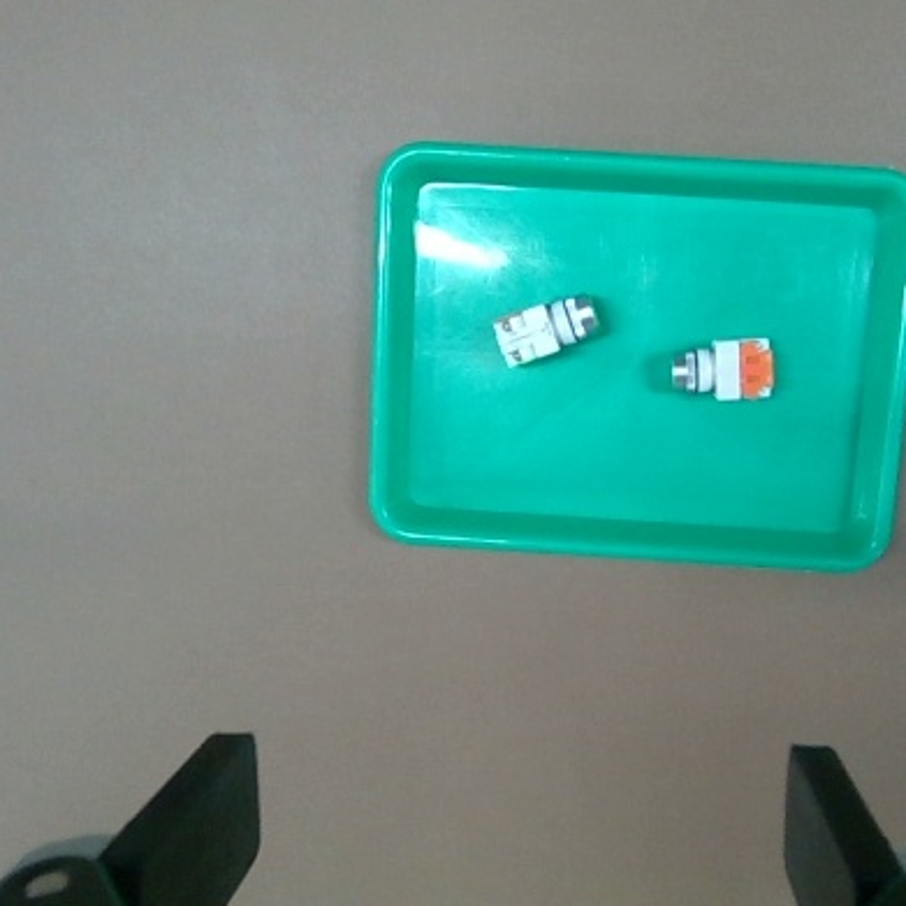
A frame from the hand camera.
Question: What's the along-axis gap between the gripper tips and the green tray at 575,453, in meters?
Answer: 0.436 m.

